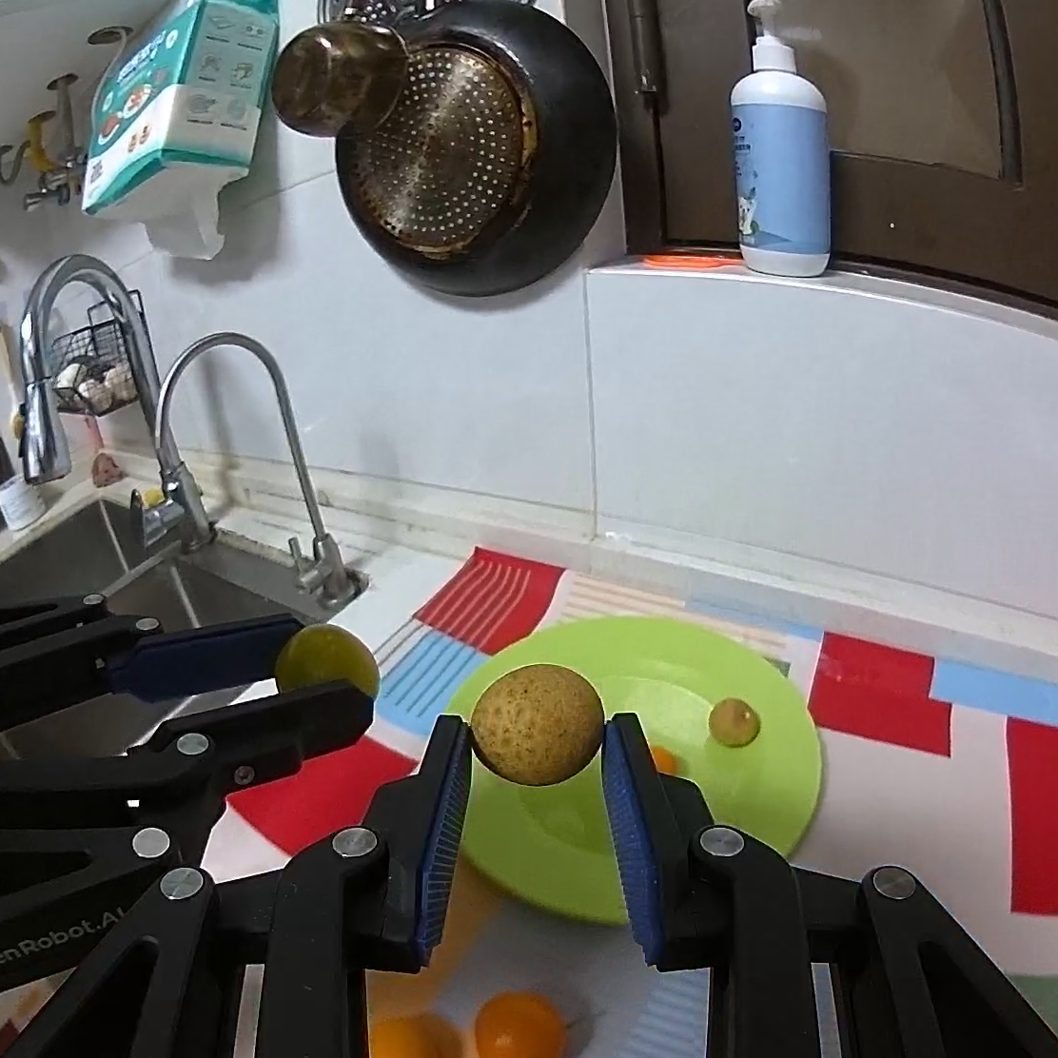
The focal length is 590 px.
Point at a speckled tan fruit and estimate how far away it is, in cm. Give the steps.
Position in the image: (537, 724)
Endpoints: (526, 665), (550, 785)
Size in pixels = sqrt((550 - 526)**2 + (785 - 665)**2) = 122 px
Actual size ~ 2.5 cm
Distance = focal length * actual size / size in pixels = 590 * 2.5 / 122 = 12.1 cm
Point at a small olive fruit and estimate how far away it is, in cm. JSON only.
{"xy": [733, 721], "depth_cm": 30.8}
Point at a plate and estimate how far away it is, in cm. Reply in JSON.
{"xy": [773, 775], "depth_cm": 28.6}
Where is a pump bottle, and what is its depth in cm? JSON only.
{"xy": [779, 175], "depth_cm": 25.7}
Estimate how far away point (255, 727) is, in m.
0.11
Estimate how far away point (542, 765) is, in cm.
11.1
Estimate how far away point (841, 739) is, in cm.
31.4
